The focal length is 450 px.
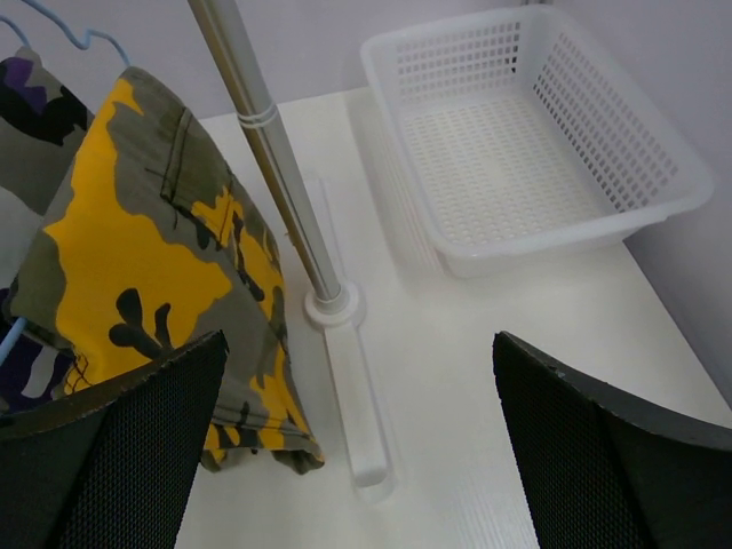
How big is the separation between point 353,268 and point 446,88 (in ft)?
0.96

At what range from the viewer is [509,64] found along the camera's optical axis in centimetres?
59.8

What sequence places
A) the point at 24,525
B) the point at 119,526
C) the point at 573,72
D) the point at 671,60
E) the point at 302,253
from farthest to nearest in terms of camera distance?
the point at 573,72
the point at 671,60
the point at 302,253
the point at 119,526
the point at 24,525

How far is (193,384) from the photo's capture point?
0.12 meters

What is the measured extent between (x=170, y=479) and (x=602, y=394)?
101 mm

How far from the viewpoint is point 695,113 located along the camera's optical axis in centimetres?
40.9

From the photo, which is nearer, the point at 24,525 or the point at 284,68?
the point at 24,525

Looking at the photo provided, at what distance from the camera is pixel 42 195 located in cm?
30.7

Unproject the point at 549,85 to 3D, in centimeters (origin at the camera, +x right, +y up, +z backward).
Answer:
(23.7, 24.9, -57.3)

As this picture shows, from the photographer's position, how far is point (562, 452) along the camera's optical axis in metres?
0.10

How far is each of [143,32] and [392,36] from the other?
30.5cm

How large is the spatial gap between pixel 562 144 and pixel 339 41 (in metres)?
0.32

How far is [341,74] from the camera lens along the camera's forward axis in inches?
25.24

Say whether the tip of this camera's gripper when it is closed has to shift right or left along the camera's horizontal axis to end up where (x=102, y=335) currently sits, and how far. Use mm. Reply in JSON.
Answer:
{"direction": "left", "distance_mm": 108}

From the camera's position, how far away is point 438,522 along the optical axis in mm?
361

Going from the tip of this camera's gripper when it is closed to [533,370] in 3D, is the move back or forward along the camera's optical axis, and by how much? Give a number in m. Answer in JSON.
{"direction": "back", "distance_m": 0.036}

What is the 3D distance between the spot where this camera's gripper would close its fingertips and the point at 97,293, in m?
0.13

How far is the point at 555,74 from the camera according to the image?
1.846 ft

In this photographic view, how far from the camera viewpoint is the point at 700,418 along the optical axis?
385mm

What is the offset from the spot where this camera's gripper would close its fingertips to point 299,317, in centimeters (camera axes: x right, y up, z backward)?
(-6.6, -2.1, -32.0)

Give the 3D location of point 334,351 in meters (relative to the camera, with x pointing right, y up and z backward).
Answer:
(-0.030, -0.070, -0.427)

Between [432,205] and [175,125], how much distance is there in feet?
1.03

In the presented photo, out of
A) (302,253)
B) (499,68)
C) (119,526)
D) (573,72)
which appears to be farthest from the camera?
(499,68)

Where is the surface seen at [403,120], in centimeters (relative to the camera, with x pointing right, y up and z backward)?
(5.1, 21.4, -60.8)

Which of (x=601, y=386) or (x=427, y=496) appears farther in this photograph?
(x=427, y=496)

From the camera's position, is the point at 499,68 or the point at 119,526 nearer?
the point at 119,526

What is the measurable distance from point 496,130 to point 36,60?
0.49 m
